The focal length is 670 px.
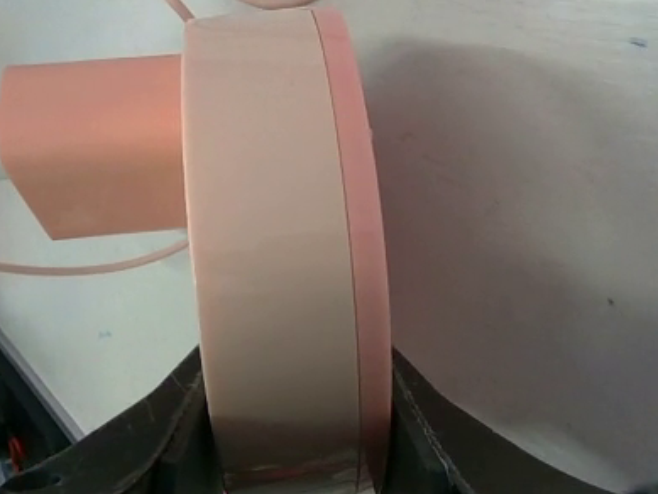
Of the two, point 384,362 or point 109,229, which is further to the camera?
point 109,229

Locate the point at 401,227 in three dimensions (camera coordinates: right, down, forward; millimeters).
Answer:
(18, -5, 170)

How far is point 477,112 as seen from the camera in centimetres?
14.9

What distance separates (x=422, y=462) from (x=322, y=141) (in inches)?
1.84

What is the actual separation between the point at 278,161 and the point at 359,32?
0.09m

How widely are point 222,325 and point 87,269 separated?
0.26 meters

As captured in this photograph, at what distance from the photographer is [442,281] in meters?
0.16

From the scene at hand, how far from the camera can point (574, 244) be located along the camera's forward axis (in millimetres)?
136

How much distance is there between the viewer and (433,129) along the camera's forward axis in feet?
0.52

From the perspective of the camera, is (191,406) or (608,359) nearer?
(191,406)

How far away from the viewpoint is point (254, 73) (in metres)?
0.10

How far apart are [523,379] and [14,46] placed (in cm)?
33.0

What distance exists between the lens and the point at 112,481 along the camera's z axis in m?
0.07

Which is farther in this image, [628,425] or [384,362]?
[628,425]

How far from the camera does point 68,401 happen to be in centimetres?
39.4

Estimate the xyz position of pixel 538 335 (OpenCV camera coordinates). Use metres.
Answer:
(0.046, 0.019, 0.145)

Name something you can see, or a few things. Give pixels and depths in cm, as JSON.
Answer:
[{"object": "round pink socket", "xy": [271, 234], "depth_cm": 9.4}, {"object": "peach plug", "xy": [93, 149], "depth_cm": 13.2}, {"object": "worktop", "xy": [635, 115], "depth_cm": 12.3}]

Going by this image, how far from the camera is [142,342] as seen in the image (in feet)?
0.98
